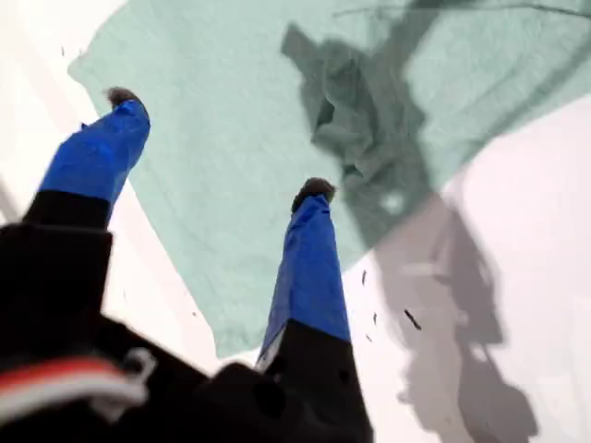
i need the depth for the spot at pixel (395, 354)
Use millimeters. Approx. 317 millimeters.
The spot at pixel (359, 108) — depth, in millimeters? Approx. 260 millimeters.
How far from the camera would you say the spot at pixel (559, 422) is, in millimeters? Approx. 284 millimeters.
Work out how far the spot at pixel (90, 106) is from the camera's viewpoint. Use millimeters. Approx. 353 millimeters.
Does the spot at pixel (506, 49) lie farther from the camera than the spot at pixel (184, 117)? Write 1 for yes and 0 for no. 0
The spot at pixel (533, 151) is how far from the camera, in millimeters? Approx. 236 millimeters.
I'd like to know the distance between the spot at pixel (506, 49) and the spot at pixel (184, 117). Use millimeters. Approx. 204 millimeters.
